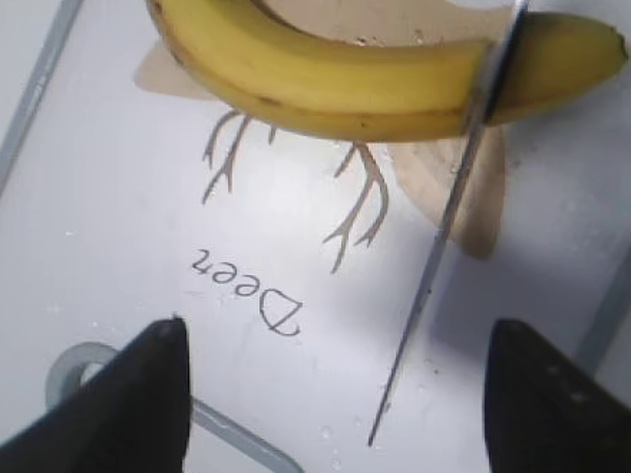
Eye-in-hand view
The scene depth at point [435, 300] is 0.241 metres.
By my estimate, point [506, 169] is 0.232 metres from the camera.
Along the camera's viewing axis, point [466, 343] is 0.240 metres out.
The nearer to the camera, of point [521, 187] and point [46, 334], is point [521, 187].
